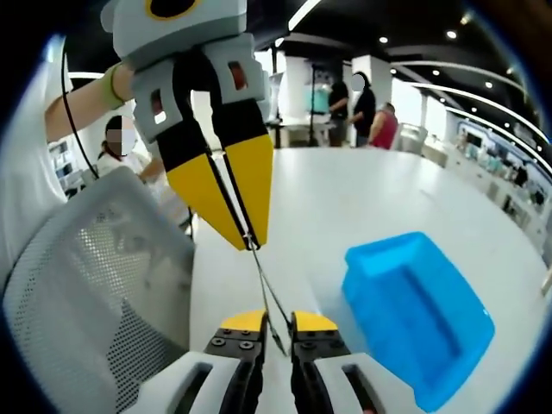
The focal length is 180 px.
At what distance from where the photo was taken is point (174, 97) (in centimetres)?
6.5

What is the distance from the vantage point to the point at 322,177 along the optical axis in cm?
45.5

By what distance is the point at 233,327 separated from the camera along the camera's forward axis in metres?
0.078

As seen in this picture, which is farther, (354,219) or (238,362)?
(354,219)

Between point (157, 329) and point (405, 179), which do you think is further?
point (405, 179)

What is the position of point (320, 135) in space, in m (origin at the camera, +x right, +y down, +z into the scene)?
(0.567, -1.142, 2.223)

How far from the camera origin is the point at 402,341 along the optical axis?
0.084 meters

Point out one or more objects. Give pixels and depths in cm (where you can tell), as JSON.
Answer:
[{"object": "blue container", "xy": [416, 315], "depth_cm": 13.8}, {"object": "grey mesh chair", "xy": [95, 285]}]

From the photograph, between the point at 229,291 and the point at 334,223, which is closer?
the point at 229,291

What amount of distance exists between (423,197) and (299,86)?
375.9 cm

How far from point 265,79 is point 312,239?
217mm

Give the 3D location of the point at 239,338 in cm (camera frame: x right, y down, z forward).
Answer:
(-1.7, 5.2, 6.8)

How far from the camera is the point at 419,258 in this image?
0.175 metres

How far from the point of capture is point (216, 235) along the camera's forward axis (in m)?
0.268

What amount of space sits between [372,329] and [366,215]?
0.227 m

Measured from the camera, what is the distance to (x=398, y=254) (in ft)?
0.600

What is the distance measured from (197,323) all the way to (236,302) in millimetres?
48

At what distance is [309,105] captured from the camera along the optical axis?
1.649 m
